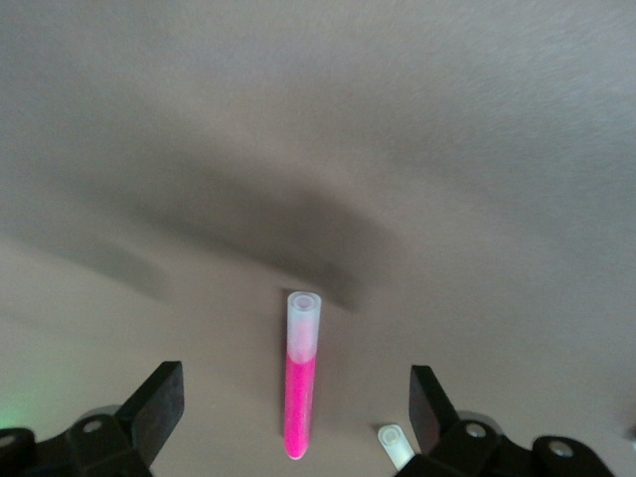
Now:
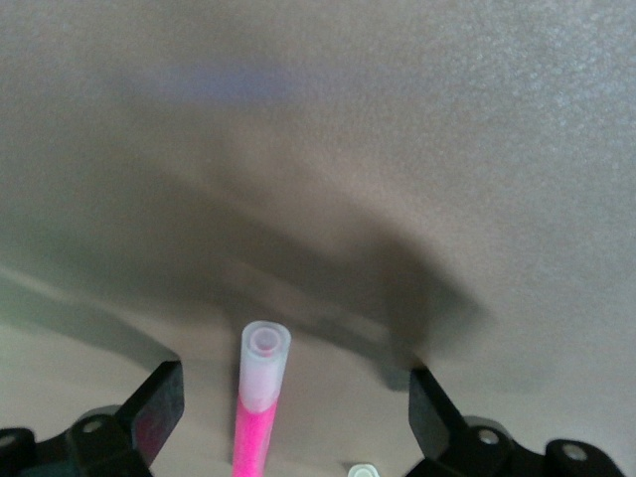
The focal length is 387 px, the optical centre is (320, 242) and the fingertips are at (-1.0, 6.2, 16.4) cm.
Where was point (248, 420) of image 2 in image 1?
[295, 370]
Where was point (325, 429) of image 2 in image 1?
[355, 387]
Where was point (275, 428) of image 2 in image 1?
[315, 386]
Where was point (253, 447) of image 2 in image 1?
[300, 400]
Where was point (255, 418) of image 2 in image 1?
[300, 368]
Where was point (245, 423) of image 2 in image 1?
[293, 372]
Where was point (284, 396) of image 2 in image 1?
[321, 348]
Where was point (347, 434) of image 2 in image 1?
[376, 394]
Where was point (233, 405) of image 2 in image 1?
[282, 352]
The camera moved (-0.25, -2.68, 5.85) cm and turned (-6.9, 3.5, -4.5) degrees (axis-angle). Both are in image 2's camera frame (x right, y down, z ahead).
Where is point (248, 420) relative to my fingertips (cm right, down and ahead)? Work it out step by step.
In image 1: (295, 370)
Lens distortion: small
Corrected for the turn = (295, 370) rotated by (6.9, -3.5, 4.5) degrees = (264, 318)
Disparity in y = 318 - 420 = -102 px
Pixels from centre = 318 - 242 = 76 px
Depth = (focal length * move down - pixels from centre * move ahead) / disparity = (387 * (-2.68) - 76 * 5.85) / (-102) = (-1037.16 - 444.6) / (-102) = -1481.76 / (-102) = 14.5 cm
Right of the camera = (x - centre x) * depth / focal length = (248 - 320) * 14.5 / 387 = -2.7 cm
Down from the camera = (y - centre y) * depth / focal length = (420 - 242) * 14.5 / 387 = 6.7 cm
Offset = (right, down, depth) - fingertips = (-2.7, 6.7, 14.5) - (-1.0, 6.2, 16.4) = (-1.7, 0.5, -1.9) cm
Between the fingers? yes
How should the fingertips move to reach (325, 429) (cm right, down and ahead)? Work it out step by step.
In image 1: (355, 387)
Lens distortion: small
Corrected for the turn = (355, 387) rotated by (6.9, -3.5, 4.5) degrees = (321, 337)
Disparity in y = 337 - 429 = -92 px
Pixels from centre = 337 - 242 = 95 px
Depth = (focal length * move down - pixels from centre * move ahead) / disparity = (387 * (-2.68) - 95 * 5.85) / (-92) = (-1037.16 - 555.75) / (-92) = -1592.91 / (-92) = 17.3 cm
Right of the camera = (x - centre x) * depth / focal length = (325 - 320) * 17.3 / 387 = 0.2 cm
Down from the camera = (y - centre y) * depth / focal length = (429 - 242) * 17.3 / 387 = 8.4 cm
Offset = (right, down, depth) - fingertips = (0.2, 8.4, 17.3) - (-1.0, 6.2, 16.4) = (1.2, 2.2, 0.9) cm
Between the fingers? no
